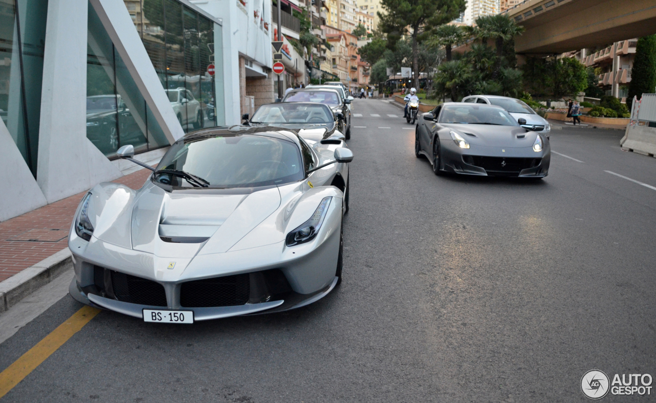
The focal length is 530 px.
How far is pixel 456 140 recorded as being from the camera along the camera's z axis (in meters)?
9.32

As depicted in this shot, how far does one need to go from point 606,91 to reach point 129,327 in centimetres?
7094

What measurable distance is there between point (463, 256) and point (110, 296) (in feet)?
10.9

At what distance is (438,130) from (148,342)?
779 centimetres

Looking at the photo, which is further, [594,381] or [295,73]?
[295,73]

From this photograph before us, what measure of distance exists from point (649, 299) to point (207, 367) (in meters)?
3.43

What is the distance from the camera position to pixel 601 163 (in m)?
12.7

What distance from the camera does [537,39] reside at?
34406 millimetres

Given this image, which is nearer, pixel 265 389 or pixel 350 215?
pixel 265 389

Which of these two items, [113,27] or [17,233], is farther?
[113,27]

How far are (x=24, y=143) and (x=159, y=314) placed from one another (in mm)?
5650

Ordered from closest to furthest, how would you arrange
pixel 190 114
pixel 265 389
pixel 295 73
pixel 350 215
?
pixel 265 389
pixel 350 215
pixel 190 114
pixel 295 73

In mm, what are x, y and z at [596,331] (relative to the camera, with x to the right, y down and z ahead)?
(1825, 880, 3564)

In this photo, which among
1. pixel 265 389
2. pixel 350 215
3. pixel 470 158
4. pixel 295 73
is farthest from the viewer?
pixel 295 73

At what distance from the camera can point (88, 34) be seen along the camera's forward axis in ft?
30.9

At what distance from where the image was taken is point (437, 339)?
3447mm

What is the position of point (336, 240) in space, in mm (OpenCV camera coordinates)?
(66, 292, 3881)

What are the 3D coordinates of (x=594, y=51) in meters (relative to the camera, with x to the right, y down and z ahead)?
(36.11, -20.33, 71.06)

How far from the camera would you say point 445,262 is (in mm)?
5059

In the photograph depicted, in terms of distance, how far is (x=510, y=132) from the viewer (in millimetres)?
9539

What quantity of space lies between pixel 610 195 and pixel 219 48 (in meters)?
14.0

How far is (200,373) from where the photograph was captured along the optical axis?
9.84ft

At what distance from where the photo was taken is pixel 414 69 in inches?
2144
